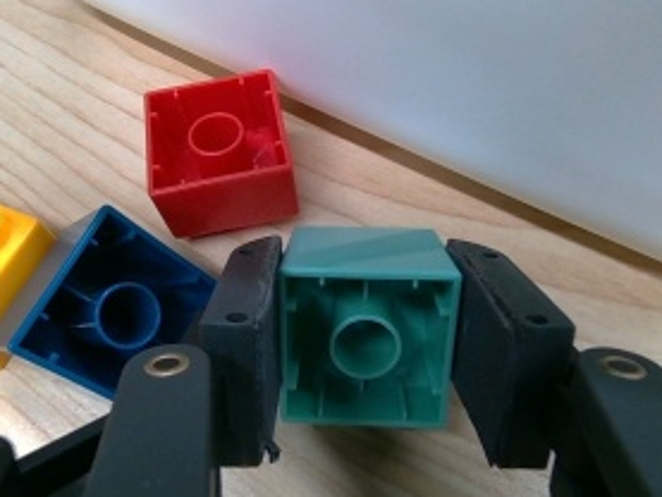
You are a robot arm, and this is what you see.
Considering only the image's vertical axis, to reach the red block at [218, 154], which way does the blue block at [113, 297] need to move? up
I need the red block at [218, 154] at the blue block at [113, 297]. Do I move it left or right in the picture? left
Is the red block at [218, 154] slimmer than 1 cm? no
